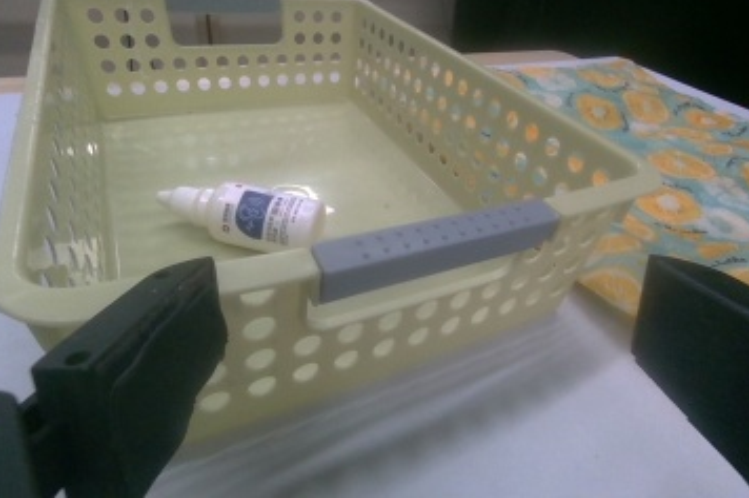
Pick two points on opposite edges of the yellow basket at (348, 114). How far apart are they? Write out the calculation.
True size: about 21.6 cm
Opposite edges: (28, 74), (483, 339)
Size in pixels = sqrt((483 - 28)^2 + (339 - 74)^2) = 527 px
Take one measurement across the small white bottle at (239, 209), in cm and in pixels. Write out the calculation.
True size: about 2.9 cm
Opposite edges: (233, 242), (245, 185)
Size in pixels = sqrt((245 - 233)^2 + (242 - 185)^2) = 58 px
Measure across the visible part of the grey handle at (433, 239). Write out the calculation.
True size: about 1.4 cm
Opposite edges: (429, 222), (441, 270)
Size in pixels = sqrt((441 - 429)^2 + (270 - 222)^2) = 49 px
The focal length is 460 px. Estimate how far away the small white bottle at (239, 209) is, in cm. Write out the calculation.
Distance from the camera = focal length * true size / size in pixels = 460 * 2.9 / 58 = 23.0 cm
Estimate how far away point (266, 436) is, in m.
0.166
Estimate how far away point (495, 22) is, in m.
1.631
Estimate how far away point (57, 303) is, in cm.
8.5
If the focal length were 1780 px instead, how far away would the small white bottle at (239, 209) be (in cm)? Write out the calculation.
Distance from the camera = focal length * true size / size in pixels = 1780 * 2.9 / 58 = 89.0 cm
